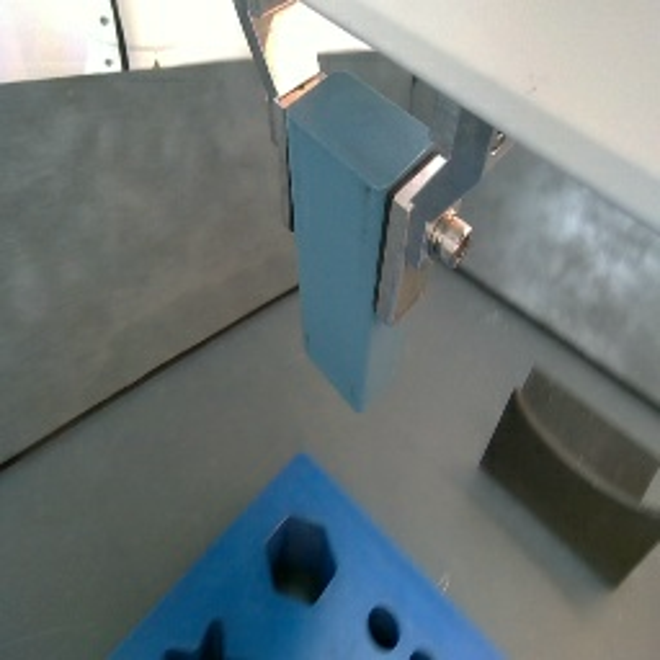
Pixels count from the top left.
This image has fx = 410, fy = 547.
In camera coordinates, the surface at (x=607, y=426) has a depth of 0.38 metres.
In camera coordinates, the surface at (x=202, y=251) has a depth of 0.41 metres.
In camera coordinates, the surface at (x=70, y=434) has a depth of 0.33 metres.
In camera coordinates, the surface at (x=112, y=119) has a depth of 0.37 metres.
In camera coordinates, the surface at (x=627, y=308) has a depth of 0.48 metres.
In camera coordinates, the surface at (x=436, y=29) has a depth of 0.08 metres.
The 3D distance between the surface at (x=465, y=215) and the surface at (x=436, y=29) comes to 0.55 metres.
